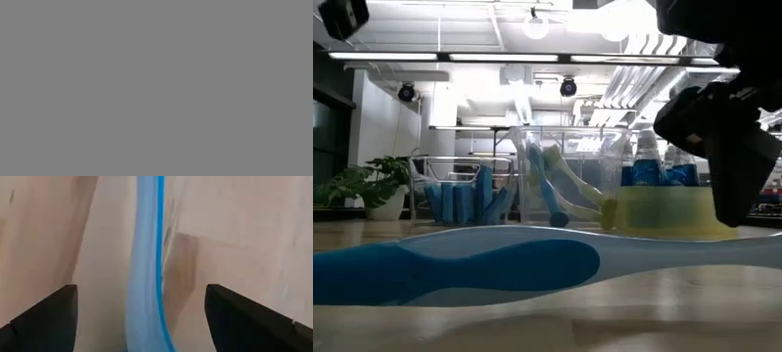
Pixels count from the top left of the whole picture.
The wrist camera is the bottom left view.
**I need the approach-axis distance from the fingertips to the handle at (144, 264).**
The handle at (144, 264): 0.9 in.

